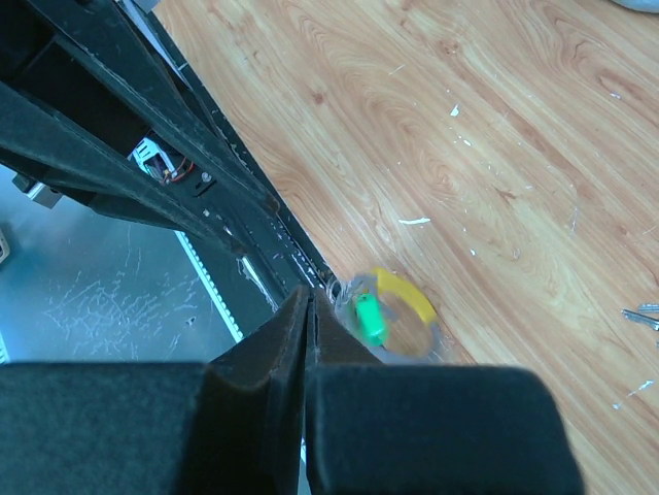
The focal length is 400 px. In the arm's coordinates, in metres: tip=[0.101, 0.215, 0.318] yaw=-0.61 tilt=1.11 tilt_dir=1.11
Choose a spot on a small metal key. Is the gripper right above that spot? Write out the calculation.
Small metal key: pixel (634, 317)
Spot straight below the gripper: (403, 322)
Offset right in the picture ≈ 0.216 m
Offset up in the picture ≈ 0.003 m
Picture right, in the arm's axes = (cos(yaw), sin(yaw)) = (cos(-0.61), sin(-0.61)) = (0.820, -0.573)
Picture up, in the arm's axes = (-sin(yaw), cos(yaw)) = (0.573, 0.820)
Move = offset right × picture right + offset up × picture up = 0.216 × (0.820, -0.573) + 0.003 × (0.573, 0.820) = (0.179, -0.121) m
Goal = tip + move = (0.101, 0.215) + (0.179, -0.121) = (0.280, 0.094) m
Length of the move = √(0.179² + (-0.121)²) = 0.216 m
Lined up (within 0.02 m)? 0.216 ≥ 0.02, so no
